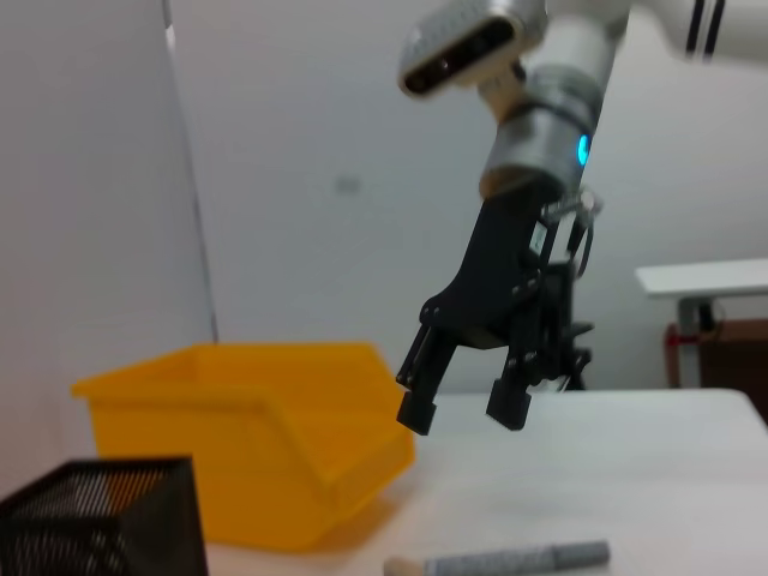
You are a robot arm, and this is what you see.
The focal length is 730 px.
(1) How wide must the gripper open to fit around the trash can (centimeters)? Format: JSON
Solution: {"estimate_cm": 23.5}
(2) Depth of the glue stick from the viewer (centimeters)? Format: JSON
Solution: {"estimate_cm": 43.3}
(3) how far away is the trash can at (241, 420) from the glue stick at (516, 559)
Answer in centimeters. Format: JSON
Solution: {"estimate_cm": 19.0}
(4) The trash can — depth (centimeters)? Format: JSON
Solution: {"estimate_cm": 47.7}
